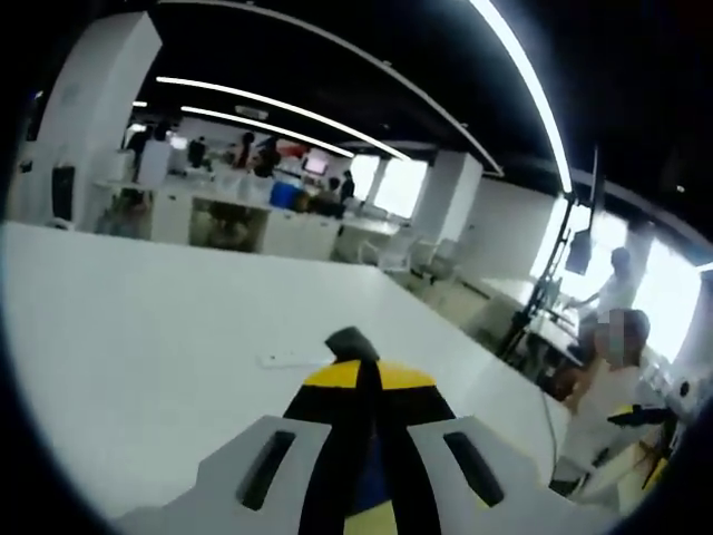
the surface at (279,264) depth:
0.90 m
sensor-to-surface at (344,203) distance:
3.65 m
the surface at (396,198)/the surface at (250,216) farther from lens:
The surface at (396,198)
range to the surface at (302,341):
0.52 m
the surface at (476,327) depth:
2.27 m
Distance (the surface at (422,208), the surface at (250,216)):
3.27 m
